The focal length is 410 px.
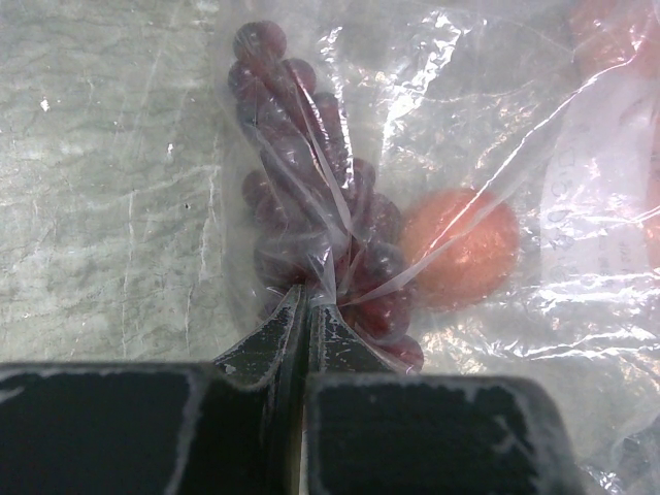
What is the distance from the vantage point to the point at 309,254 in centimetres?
14.9

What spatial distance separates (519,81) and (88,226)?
0.818 feet

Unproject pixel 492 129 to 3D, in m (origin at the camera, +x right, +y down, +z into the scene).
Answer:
(0.097, -0.072, 0.239)

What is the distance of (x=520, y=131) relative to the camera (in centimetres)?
24.1

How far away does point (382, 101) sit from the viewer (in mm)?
230

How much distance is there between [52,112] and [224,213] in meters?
0.07

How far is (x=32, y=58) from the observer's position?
0.15 m

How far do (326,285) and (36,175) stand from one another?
115 millimetres

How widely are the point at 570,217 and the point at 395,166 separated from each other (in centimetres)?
11.3

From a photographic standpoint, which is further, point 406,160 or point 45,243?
point 406,160

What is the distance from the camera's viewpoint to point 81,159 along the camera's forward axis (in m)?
0.16

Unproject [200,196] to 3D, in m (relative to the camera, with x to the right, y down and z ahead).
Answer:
(-0.056, -0.024, 0.176)

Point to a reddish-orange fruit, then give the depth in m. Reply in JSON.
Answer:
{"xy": [461, 245], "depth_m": 0.188}

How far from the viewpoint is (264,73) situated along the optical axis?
0.586 ft

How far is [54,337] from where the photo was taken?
14.1 cm

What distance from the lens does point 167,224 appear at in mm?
167

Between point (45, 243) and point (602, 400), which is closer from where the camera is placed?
point (45, 243)

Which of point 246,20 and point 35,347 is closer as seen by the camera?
point 35,347
